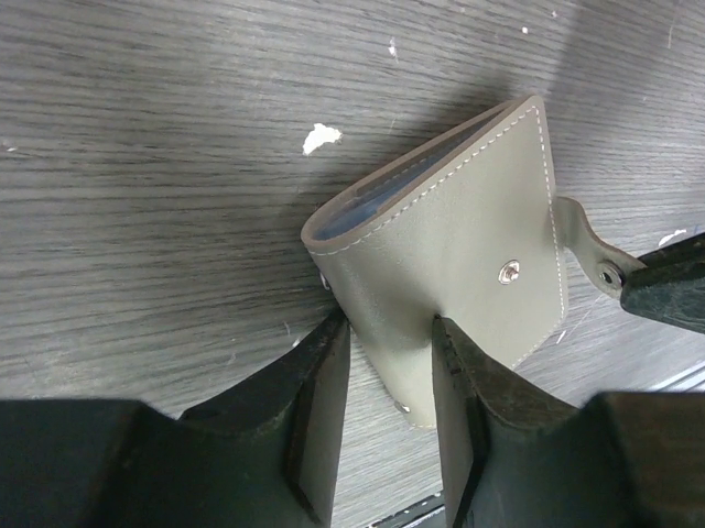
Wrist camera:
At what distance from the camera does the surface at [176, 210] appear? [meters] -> Close to 0.108 meters.
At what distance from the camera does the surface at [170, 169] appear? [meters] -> Close to 0.103 meters.
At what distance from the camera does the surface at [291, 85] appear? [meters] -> Close to 0.106 meters.
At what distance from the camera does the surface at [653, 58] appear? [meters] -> Close to 0.164 meters.
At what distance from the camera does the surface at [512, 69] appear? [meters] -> Close to 0.135 meters.
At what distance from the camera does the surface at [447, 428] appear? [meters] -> Close to 0.096 meters.
